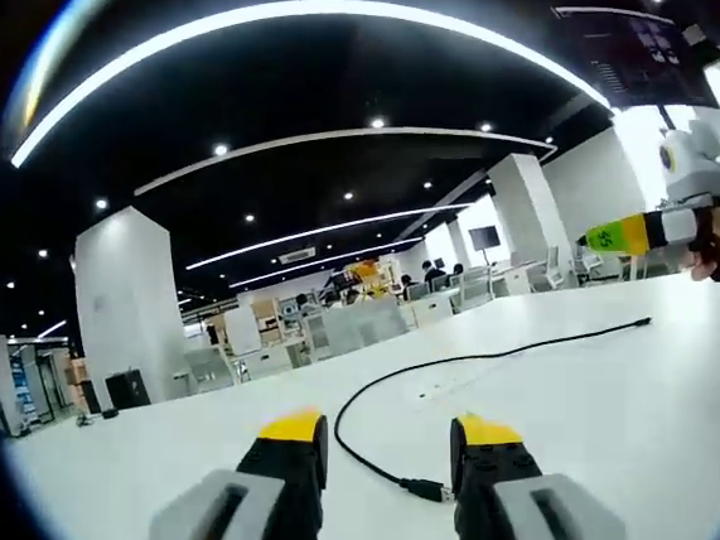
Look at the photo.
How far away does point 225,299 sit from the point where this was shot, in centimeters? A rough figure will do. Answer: 567cm.
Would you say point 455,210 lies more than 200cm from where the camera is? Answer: Yes.
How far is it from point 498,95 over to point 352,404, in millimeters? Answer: 3672mm.
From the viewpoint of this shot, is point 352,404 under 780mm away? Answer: Yes.
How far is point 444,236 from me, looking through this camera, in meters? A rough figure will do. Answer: 6.00m.
